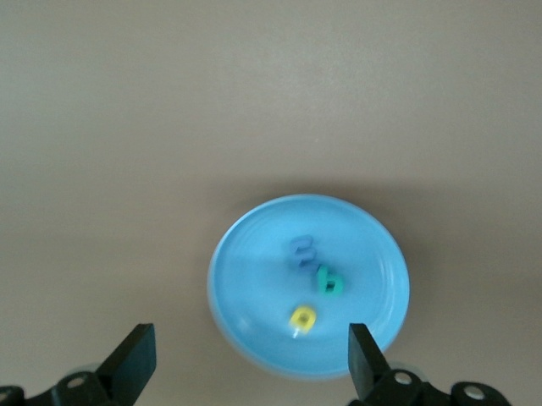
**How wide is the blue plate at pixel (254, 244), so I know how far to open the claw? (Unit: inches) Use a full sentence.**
The physical width of the blue plate at pixel (254, 244) comes out to 7.8 in.

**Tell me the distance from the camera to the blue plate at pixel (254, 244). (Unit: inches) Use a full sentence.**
The blue plate at pixel (254, 244) sits 13.4 in from the camera.

